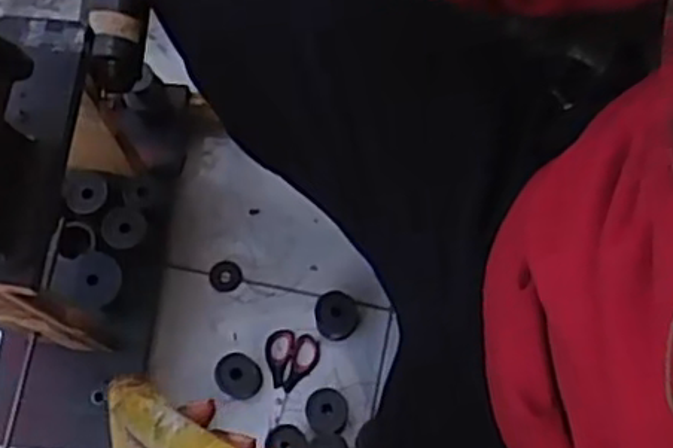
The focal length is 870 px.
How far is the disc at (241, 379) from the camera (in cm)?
91.2
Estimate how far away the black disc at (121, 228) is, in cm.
86.9
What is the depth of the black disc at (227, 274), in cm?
97.4
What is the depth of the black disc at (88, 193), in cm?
88.1
